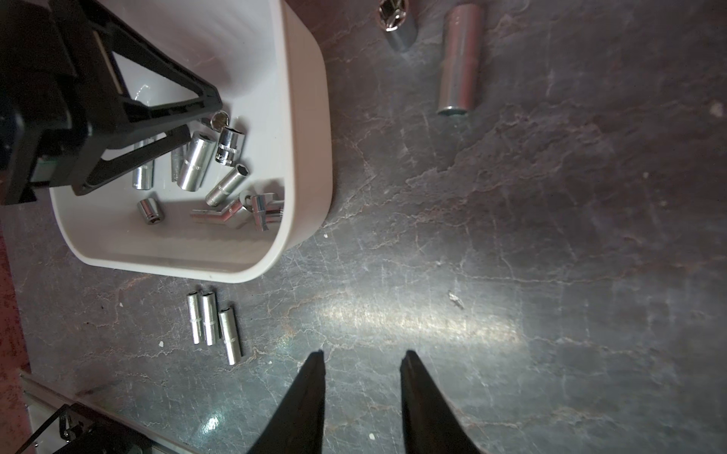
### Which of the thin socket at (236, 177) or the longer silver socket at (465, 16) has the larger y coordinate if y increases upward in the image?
the longer silver socket

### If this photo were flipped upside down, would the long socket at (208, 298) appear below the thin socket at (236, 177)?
no

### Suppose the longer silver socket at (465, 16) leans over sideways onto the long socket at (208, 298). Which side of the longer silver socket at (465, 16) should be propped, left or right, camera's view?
left

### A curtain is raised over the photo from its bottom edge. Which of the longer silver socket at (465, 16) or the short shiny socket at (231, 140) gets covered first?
the short shiny socket

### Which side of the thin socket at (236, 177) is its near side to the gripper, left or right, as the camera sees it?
right

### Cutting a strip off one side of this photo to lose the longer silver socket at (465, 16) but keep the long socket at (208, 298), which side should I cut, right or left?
right

